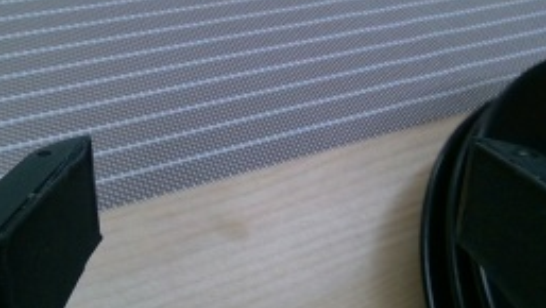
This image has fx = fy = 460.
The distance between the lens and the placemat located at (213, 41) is 22.7 centimetres.
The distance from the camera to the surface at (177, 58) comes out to 21.7 centimetres.
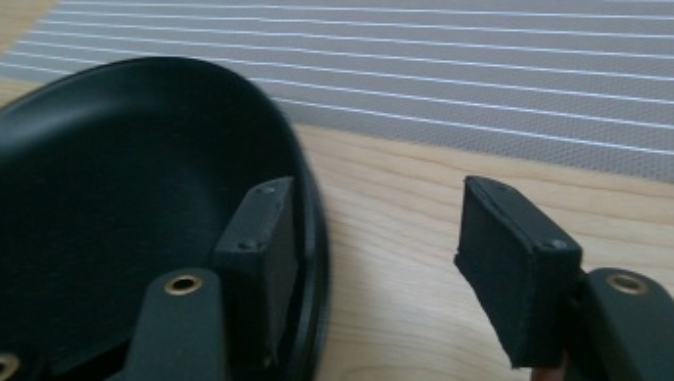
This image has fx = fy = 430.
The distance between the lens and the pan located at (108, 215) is 19.0 centimetres.
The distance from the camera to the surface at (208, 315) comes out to 6.2 centimetres.
